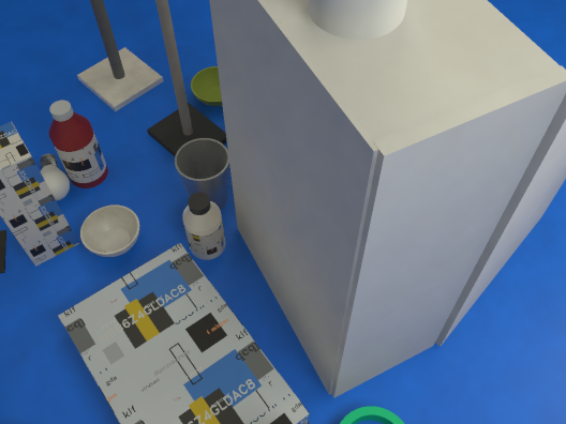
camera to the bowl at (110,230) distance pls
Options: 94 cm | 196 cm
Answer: 94 cm
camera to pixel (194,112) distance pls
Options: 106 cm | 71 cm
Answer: 106 cm
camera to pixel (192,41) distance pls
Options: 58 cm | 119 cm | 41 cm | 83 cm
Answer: 119 cm
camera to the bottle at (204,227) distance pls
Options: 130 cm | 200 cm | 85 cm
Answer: 85 cm
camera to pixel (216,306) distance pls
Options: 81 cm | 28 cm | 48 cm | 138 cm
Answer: 81 cm
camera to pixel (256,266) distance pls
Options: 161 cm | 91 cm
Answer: 91 cm
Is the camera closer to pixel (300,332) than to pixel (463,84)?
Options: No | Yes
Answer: No
